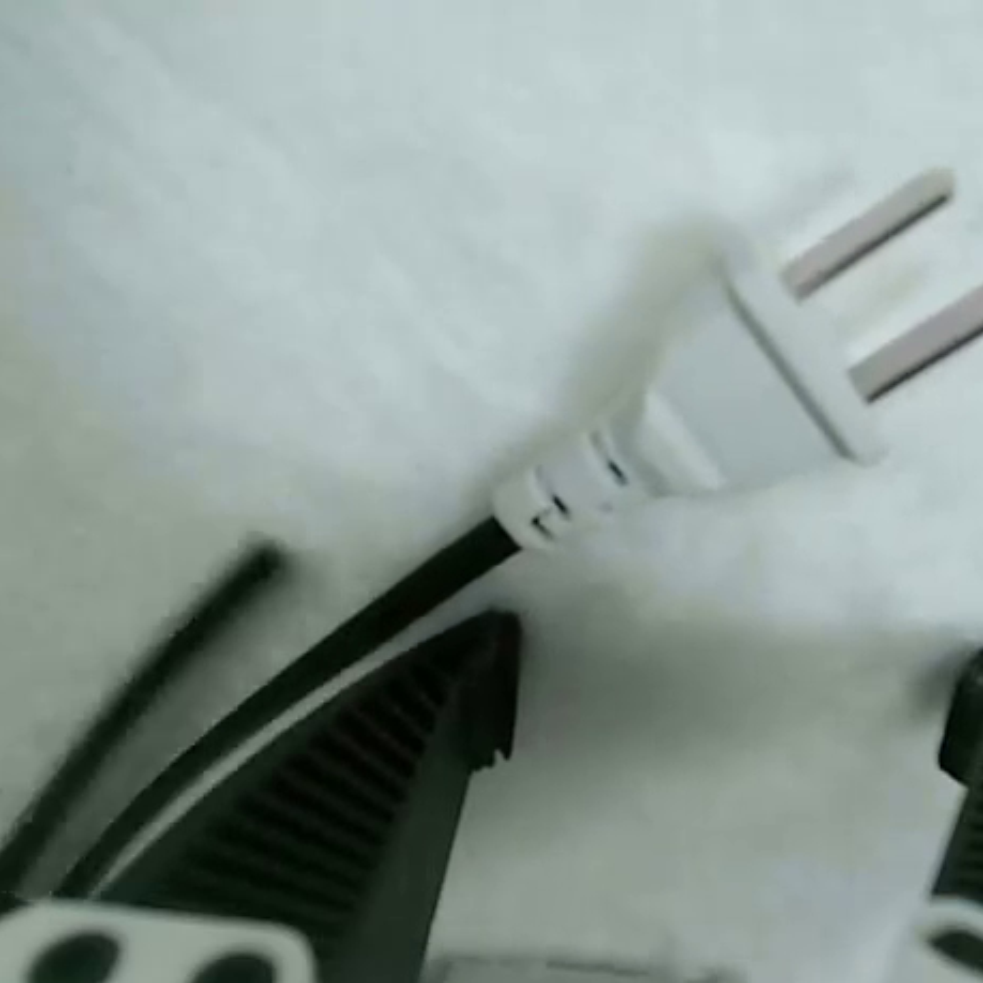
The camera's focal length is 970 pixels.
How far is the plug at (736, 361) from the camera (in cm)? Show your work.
Real span ≈ 2.1 cm
Edge pixels: (681, 308), (839, 459)
Span in the image = √((839 - 681)² + (459 - 308)²) = 219 px
Distance from the camera = focal length · real span / span in the image = 970 · 2.1 / 219 = 9.3 cm
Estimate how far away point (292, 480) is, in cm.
10.8
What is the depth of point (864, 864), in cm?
13.4
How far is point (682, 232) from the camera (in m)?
0.093
